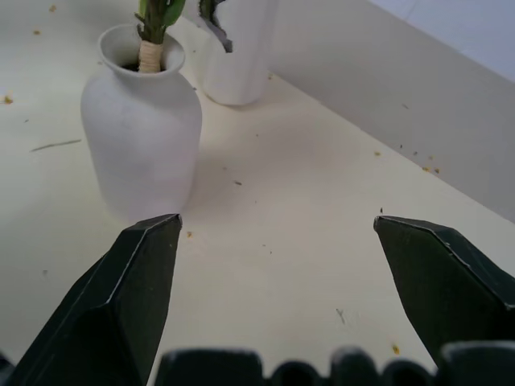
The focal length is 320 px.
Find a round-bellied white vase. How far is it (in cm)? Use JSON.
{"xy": [142, 118], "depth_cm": 19.2}
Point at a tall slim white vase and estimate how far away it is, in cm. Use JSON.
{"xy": [235, 76], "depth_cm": 36.1}
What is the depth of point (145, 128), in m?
0.195
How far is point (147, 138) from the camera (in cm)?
19.8
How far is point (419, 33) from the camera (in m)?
0.701
